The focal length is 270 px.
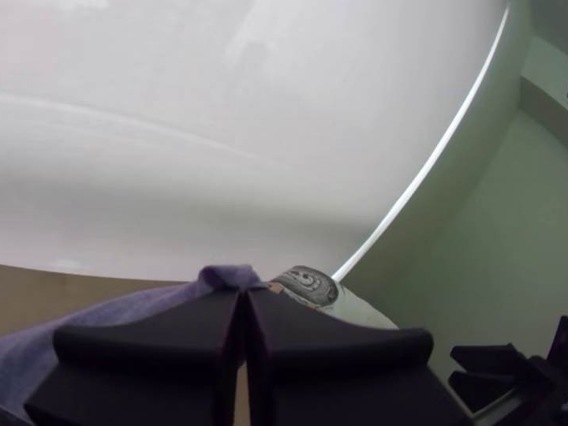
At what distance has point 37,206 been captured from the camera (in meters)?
0.257

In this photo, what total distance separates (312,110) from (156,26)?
0.277 meters

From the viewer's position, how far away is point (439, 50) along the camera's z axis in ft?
1.599

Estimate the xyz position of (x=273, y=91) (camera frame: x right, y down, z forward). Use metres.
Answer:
(-0.011, -0.177, 0.369)

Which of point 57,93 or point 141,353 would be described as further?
point 57,93

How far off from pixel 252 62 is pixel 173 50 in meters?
0.106

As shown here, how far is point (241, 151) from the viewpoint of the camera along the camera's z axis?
40.9cm

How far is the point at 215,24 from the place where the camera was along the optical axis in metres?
0.261

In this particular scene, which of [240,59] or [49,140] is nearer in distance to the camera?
[49,140]

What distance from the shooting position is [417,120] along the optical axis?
2.053 ft

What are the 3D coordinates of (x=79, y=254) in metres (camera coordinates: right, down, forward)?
(-0.319, 0.066, 0.336)

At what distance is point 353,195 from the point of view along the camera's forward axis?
0.673 m

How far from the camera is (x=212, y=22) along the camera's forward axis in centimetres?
25.8

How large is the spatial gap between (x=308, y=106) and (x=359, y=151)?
0.656ft

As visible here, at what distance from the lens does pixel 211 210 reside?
1.472ft

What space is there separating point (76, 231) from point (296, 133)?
387 millimetres

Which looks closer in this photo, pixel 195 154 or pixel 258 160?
pixel 195 154

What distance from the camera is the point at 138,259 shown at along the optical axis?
41.8cm

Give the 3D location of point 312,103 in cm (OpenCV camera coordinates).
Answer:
(5.2, -17.9, 42.2)

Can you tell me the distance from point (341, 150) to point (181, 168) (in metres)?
0.322

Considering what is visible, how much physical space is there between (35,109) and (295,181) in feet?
1.464

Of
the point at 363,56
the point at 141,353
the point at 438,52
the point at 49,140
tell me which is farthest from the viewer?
the point at 438,52

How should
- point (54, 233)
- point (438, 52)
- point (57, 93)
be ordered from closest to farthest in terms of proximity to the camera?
point (57, 93), point (54, 233), point (438, 52)
